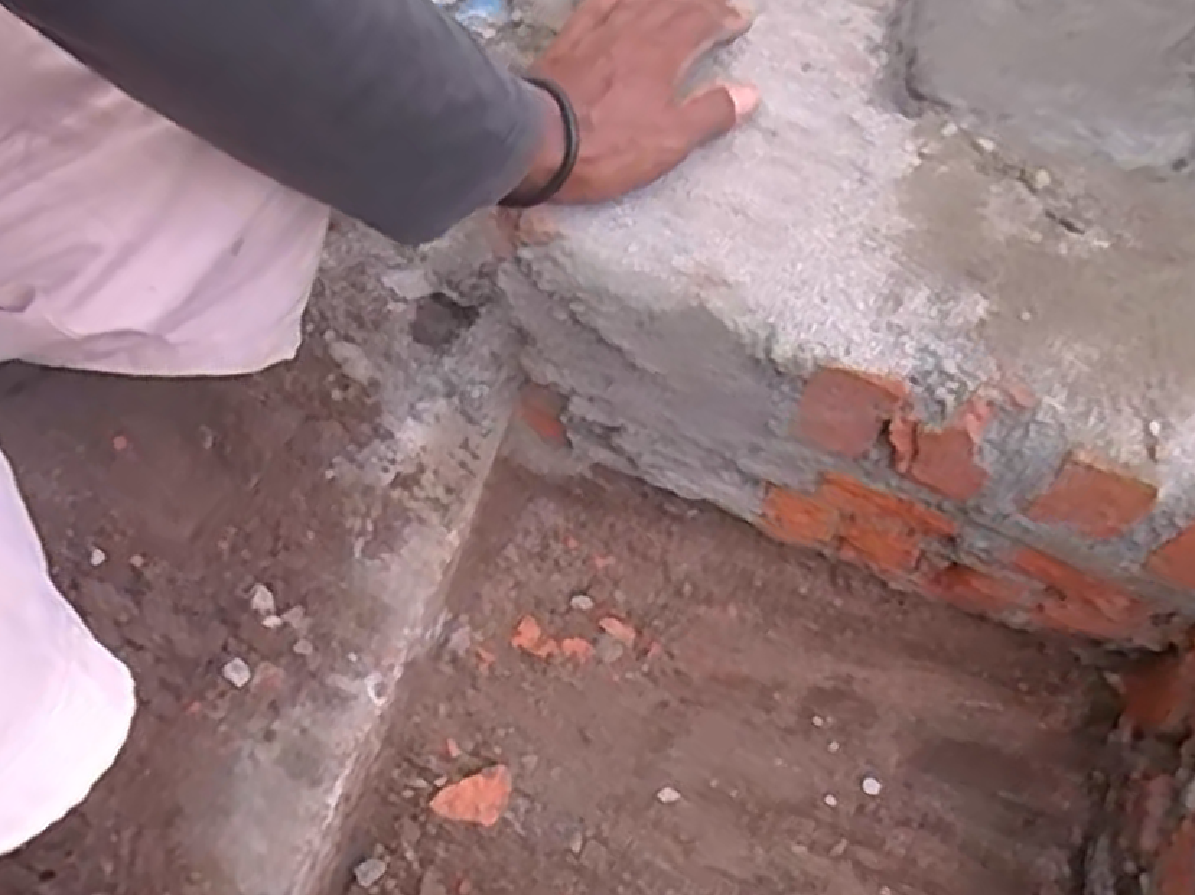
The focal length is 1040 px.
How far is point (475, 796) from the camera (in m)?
0.66
